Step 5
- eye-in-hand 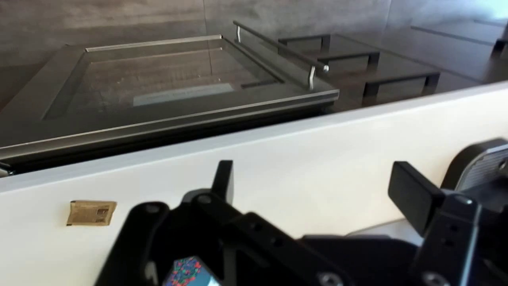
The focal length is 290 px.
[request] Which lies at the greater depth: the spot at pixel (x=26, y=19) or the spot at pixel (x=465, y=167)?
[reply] the spot at pixel (x=26, y=19)
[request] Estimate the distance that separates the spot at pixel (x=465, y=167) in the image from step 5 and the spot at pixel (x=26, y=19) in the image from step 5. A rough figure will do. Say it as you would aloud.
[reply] one hundred thirty-seven centimetres
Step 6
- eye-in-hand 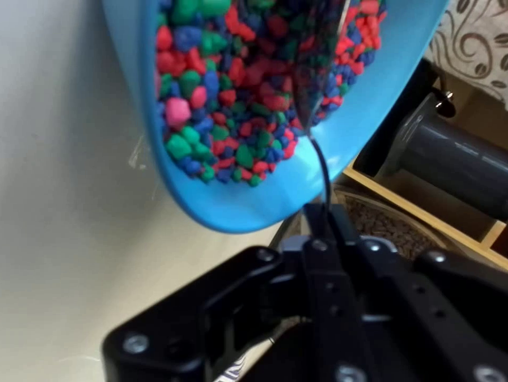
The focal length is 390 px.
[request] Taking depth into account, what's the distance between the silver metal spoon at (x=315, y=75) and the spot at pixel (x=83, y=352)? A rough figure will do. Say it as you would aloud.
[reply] twenty-one centimetres
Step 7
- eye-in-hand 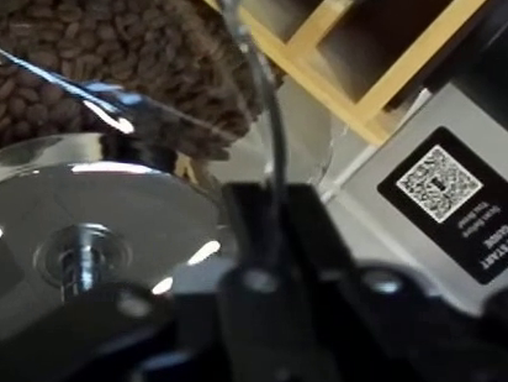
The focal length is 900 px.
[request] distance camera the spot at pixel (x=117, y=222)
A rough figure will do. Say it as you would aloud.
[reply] thirty-three centimetres
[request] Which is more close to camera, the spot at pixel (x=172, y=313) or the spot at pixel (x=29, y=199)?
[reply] the spot at pixel (x=172, y=313)
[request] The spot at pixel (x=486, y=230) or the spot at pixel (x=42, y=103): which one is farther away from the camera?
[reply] the spot at pixel (x=486, y=230)
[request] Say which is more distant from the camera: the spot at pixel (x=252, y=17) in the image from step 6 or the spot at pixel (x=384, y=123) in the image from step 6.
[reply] the spot at pixel (x=384, y=123) in the image from step 6
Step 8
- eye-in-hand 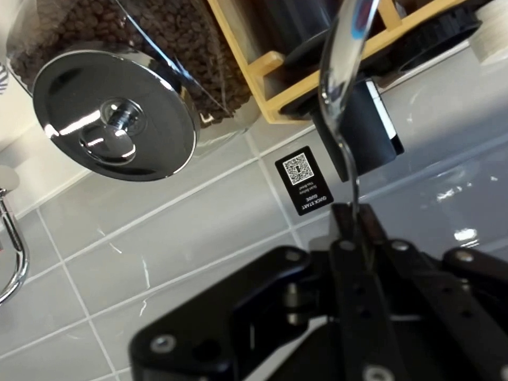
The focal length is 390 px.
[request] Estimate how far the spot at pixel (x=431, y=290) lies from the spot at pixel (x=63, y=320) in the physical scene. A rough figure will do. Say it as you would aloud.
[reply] seventy-four centimetres
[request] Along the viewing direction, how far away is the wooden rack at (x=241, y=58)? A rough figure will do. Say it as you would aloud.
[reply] thirty-four centimetres
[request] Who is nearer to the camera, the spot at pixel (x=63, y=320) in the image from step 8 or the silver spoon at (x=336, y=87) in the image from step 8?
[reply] the silver spoon at (x=336, y=87) in the image from step 8
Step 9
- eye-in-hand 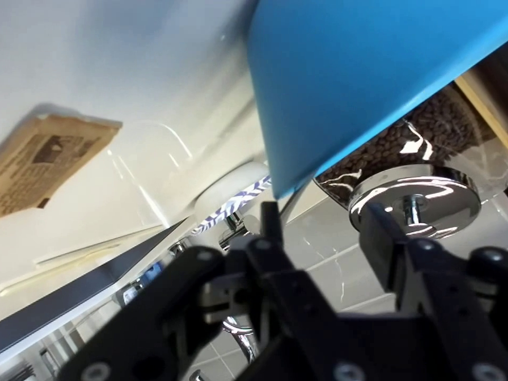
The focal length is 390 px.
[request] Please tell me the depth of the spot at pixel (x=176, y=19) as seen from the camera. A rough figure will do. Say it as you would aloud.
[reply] twelve centimetres
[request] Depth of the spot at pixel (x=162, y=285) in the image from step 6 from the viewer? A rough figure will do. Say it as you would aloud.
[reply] twenty-six centimetres
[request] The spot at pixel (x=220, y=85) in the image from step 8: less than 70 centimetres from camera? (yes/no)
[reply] yes
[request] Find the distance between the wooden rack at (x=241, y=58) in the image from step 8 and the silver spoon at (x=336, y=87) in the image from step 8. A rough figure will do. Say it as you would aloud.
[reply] twenty-two centimetres
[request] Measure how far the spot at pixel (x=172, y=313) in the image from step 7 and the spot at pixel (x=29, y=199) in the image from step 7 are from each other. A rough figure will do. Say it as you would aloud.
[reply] twenty centimetres
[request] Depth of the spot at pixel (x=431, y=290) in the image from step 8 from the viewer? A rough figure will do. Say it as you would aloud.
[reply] nine centimetres
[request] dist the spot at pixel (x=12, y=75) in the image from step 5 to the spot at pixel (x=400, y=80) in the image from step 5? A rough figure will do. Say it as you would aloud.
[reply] one hundred twelve centimetres
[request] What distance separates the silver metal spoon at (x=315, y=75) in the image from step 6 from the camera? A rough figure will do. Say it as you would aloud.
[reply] fourteen centimetres
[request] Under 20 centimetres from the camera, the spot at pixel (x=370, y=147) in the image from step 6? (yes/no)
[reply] no
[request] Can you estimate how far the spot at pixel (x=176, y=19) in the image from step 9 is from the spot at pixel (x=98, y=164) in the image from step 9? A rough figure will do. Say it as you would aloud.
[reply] nine centimetres
